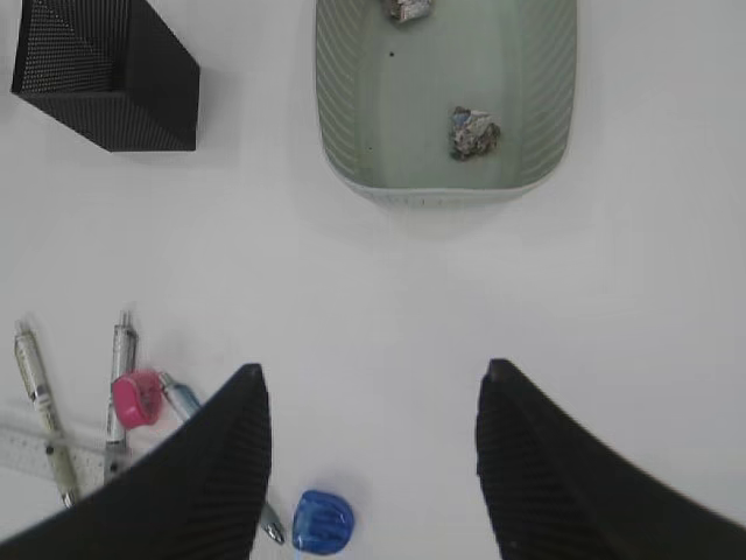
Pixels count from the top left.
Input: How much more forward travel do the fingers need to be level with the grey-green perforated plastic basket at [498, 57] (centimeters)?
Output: About 35.4 centimeters.
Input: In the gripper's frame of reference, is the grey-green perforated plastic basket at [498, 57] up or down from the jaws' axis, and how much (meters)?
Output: Shift 0.031 meters up.
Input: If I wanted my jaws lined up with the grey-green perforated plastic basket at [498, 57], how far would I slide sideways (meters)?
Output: Something like 0.104 meters right.
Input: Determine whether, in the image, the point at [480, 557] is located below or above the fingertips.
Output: The point at [480, 557] appears below the fingertips in the image.
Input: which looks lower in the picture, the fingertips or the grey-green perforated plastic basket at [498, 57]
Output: The fingertips are lower in the picture.
